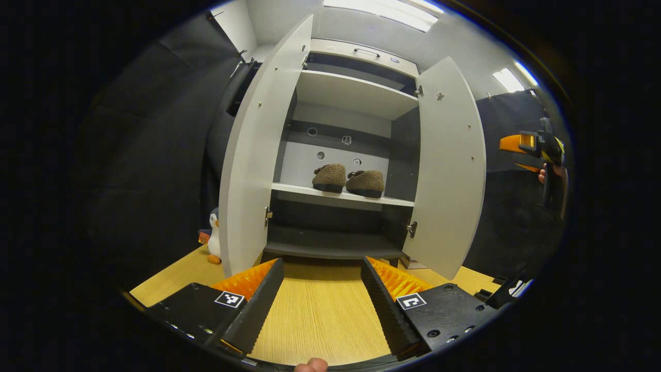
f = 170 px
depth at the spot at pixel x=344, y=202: 68.3 cm
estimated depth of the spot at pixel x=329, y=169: 40.7 cm
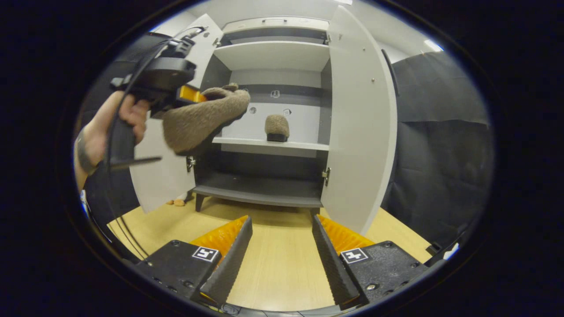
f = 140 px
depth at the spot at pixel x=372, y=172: 17.9 cm
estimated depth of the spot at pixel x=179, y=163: 36.0 cm
